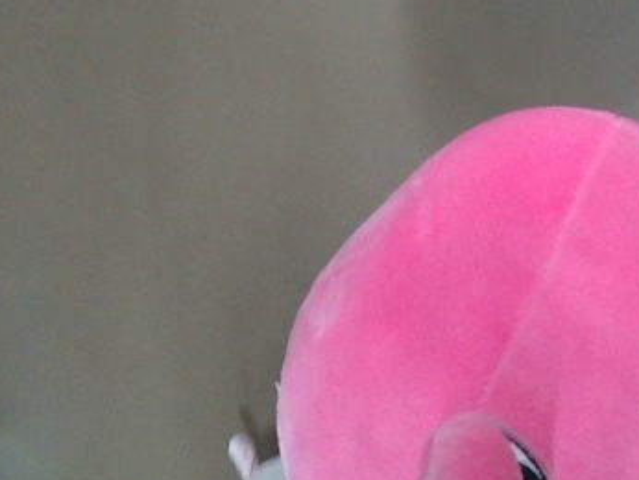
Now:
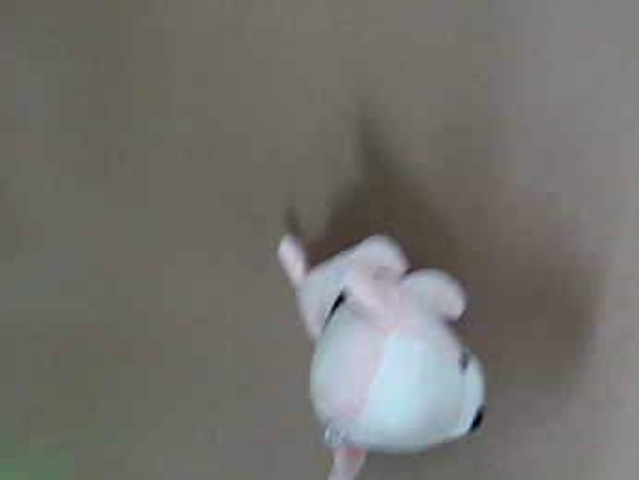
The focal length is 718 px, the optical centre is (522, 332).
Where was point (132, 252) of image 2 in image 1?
[106, 430]
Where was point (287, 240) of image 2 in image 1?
[235, 441]
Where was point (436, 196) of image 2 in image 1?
hidden
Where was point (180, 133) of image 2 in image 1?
[147, 338]
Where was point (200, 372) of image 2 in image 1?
out of view
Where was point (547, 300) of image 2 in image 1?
out of view
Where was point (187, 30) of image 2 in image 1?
[154, 255]
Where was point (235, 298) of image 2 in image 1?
[197, 476]
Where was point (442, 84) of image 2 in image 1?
hidden
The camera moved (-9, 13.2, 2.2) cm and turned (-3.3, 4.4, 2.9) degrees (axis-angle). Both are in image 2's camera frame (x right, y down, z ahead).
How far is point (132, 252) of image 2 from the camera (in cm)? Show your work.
Match in image 1: (106, 430)
Lens distortion: small
With the camera's turn undone = (106, 430) rotated by (3.3, -4.4, -2.9) degrees = (37, 415)
Disparity in y = 415 - 252 = 163 px
Pixels from centre = 415 - 332 = 83 px
Depth = (focal length * move down - pixels from centre * move ahead) / disparity = (718 * 13.2 - 83 * 2.2) / 163 = (9477.6 - 182.6) / 163 = 9295 / 163 = 57.0 cm
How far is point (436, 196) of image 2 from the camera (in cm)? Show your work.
Match in image 1: hidden, so can't triangulate
Depth by eye: about 53.0 cm
